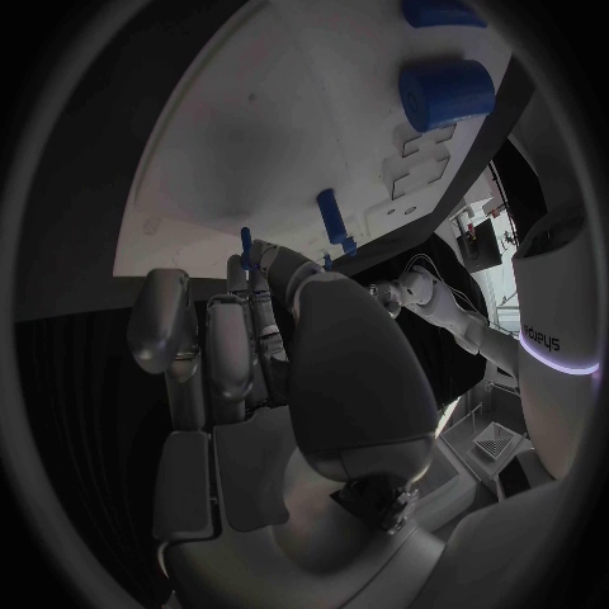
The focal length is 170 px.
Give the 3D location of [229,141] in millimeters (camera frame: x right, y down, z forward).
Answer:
(-35, -65, 67)

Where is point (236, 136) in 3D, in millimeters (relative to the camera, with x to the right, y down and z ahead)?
(-31, -66, 66)

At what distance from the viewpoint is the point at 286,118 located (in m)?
0.068

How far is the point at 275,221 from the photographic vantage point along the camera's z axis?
0.496 feet

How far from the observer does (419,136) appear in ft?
0.297

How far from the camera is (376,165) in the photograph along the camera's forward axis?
0.440ft

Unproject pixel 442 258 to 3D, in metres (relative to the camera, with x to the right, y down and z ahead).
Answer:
(1.232, -0.316, 1.161)

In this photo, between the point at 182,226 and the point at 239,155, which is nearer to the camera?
the point at 239,155

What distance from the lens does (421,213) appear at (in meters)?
0.288

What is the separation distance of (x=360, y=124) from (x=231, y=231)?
0.404 ft

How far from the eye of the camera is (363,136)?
0.329ft

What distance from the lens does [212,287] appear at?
281 mm

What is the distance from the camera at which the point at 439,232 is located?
46.35 inches

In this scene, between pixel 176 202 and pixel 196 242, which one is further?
pixel 196 242

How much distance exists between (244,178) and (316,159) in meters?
0.049

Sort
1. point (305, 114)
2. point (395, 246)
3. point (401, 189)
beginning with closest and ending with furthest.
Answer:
point (305, 114) → point (401, 189) → point (395, 246)

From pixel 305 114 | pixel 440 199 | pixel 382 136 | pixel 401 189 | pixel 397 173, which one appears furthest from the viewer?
pixel 440 199

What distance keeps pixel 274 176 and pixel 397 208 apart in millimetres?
208

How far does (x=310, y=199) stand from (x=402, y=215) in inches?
8.33

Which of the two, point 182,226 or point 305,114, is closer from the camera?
point 305,114

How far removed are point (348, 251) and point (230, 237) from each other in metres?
0.193

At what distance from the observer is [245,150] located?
0.076 meters

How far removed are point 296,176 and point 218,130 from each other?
6.1 cm
